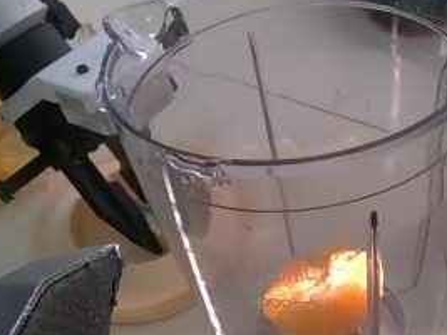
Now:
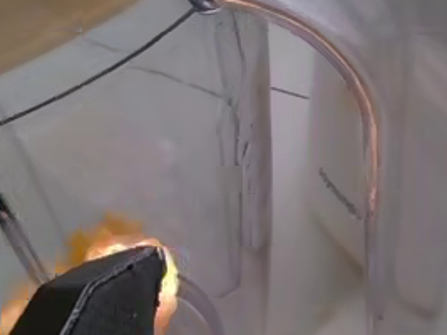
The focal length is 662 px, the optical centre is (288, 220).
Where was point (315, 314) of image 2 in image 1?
out of view
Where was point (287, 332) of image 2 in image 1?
out of view
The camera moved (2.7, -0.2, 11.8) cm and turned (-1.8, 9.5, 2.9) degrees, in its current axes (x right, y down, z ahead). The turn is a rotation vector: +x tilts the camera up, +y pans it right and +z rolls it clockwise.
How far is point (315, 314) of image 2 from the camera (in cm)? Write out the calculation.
Match in image 1: out of view, so can't triangulate
Depth by eye ≈ 23.6 cm
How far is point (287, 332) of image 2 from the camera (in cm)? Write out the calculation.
Match in image 1: out of view, so can't triangulate
Depth by eye ≈ 23.3 cm
